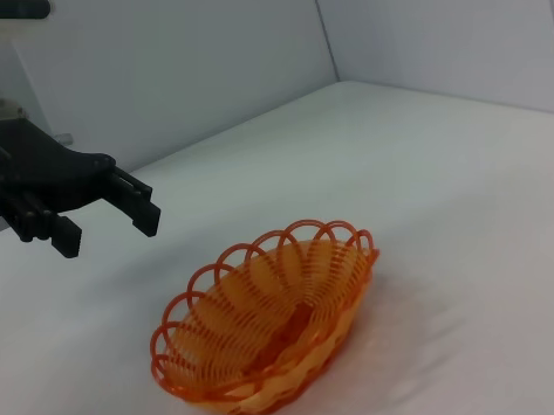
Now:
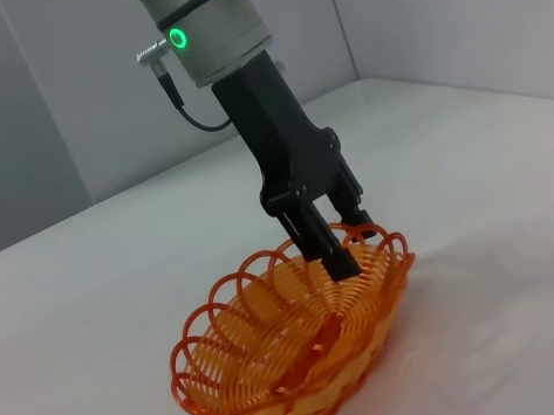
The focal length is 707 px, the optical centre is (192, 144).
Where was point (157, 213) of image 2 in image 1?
hidden
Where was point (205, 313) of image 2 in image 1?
[184, 301]
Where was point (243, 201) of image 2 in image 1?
[223, 196]
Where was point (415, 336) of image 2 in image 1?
[377, 325]
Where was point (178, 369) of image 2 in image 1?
[158, 352]
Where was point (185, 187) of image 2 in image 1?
[168, 181]
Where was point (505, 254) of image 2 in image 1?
[464, 252]
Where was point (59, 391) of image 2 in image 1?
[43, 371]
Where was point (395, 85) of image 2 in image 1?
[373, 88]
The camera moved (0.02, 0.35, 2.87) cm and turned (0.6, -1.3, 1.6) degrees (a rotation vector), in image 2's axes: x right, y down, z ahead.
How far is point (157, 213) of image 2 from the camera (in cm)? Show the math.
In image 1: hidden, so can't triangulate
Depth by eye ≈ 77.4 cm
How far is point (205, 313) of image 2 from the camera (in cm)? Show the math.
In image 1: (184, 301)
Lens distortion: small
Without the rotation = (184, 301) rotated by (-0.6, 1.3, -1.6) degrees = (205, 309)
Shift in y = 309 - 313 = -4 px, too small to triangulate
Depth by eye ≈ 53.0 cm
